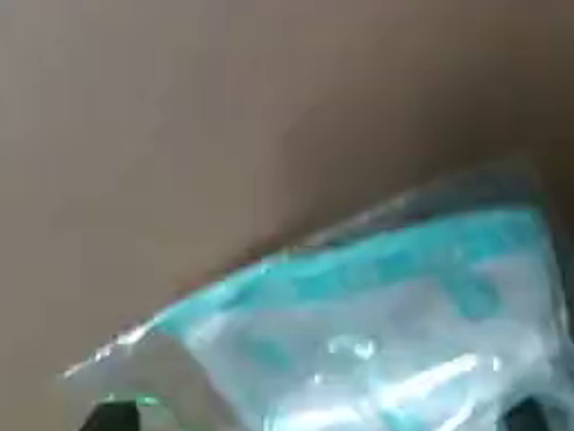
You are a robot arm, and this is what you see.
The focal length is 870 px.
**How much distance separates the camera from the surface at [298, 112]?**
13 centimeters from the camera.

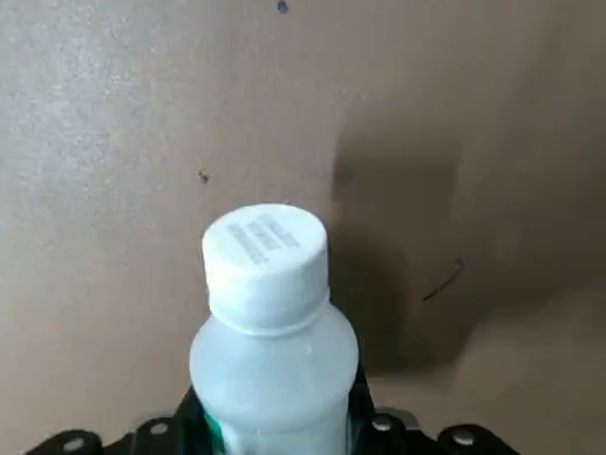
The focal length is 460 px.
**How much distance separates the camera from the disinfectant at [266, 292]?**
10 centimeters from the camera.

